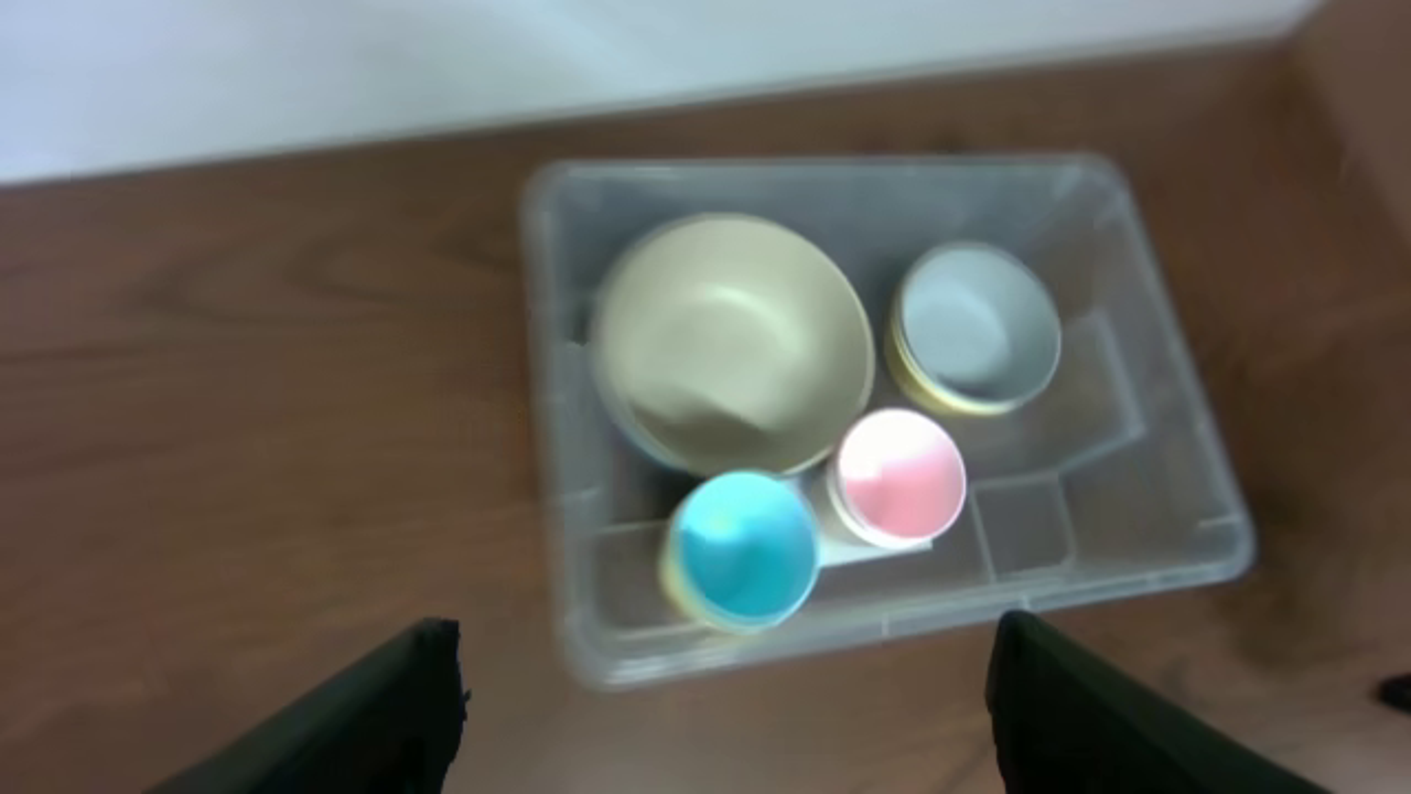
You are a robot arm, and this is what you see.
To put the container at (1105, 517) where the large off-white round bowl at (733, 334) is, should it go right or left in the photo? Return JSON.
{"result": "left"}

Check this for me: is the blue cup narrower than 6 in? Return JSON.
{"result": true}

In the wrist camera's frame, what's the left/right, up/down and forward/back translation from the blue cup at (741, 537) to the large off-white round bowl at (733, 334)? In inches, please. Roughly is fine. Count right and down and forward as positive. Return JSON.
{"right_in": 0, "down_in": -5, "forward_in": 5}

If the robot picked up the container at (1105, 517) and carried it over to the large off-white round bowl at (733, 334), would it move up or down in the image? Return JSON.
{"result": "up"}

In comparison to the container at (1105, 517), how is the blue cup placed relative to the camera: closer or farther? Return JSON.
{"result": "closer"}

